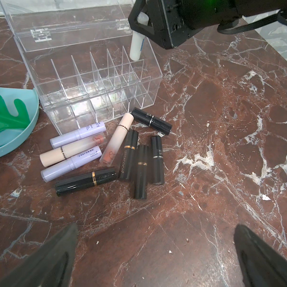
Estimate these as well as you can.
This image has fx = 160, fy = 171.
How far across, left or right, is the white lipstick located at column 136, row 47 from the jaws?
Left: 1.1 in.
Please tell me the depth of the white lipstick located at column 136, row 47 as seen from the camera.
10.3 in.
